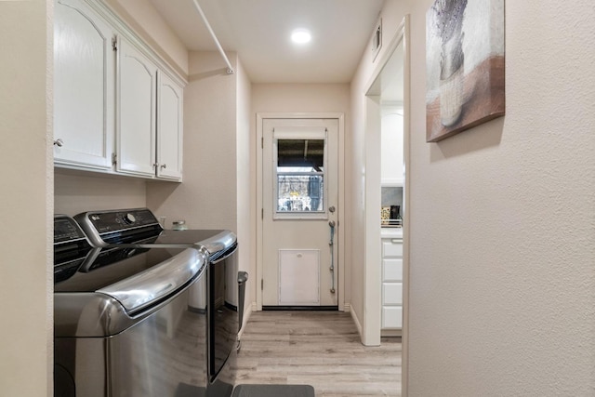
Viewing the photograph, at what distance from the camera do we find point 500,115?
0.75m

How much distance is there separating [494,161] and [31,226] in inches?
42.3

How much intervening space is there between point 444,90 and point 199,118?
1.98 metres

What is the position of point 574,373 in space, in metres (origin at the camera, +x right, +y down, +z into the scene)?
(0.53, 0.33, 0.56)

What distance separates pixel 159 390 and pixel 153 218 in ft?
4.80

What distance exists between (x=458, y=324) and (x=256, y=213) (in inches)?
97.7

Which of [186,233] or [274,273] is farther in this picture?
[274,273]

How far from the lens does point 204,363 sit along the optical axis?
1.32 m

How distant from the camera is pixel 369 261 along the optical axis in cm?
246

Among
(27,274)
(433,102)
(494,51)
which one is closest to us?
(27,274)

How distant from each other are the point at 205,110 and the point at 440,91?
1.92m

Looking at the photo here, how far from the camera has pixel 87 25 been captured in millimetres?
1315

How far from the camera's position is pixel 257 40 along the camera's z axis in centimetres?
232

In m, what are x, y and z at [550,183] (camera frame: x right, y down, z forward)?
(0.53, -0.03, 0.61)

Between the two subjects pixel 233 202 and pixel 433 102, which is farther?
pixel 233 202

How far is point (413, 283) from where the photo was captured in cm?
138

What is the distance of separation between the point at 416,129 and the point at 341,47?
1463mm

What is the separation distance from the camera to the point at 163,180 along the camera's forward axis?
2301mm

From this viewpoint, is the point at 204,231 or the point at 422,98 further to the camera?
the point at 204,231

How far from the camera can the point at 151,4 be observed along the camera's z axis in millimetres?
1833

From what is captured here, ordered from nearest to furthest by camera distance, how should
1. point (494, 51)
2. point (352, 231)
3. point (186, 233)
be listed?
point (494, 51), point (186, 233), point (352, 231)

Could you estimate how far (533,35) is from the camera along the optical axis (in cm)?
65

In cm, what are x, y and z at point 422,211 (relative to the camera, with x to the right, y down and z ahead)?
(55, 6, 128)
